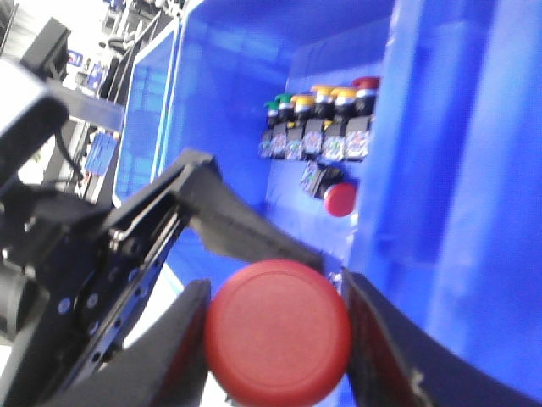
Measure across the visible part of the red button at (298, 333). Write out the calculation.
Real size ≈ 3.5 cm
Edges: (205, 333), (351, 333)
Apparent size = 351 - 205 = 146 px
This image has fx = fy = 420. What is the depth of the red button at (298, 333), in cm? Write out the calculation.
Distance from the camera = focal length * real size / apparent size = 420 * 3.5 / 146 = 10.1 cm
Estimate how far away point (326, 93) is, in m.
0.457
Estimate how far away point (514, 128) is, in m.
0.129
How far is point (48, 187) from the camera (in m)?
0.194
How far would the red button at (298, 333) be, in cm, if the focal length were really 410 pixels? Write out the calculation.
Distance from the camera = focal length * real size / apparent size = 410 * 3.5 / 146 = 9.8 cm
